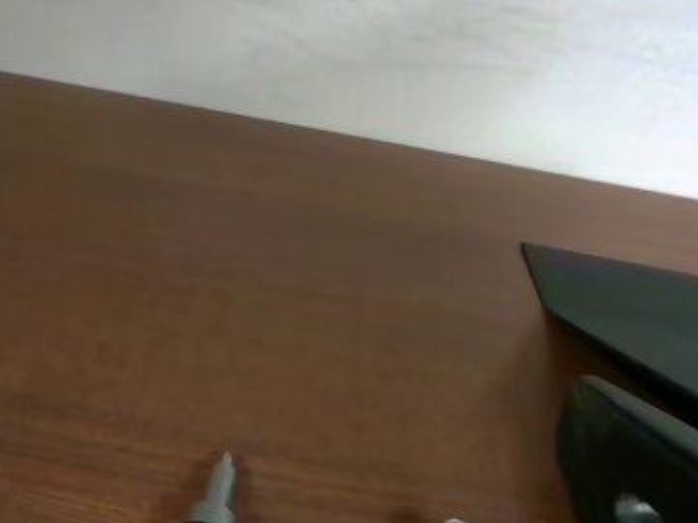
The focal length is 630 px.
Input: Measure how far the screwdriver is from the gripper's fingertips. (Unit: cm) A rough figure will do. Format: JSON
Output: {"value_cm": 17}
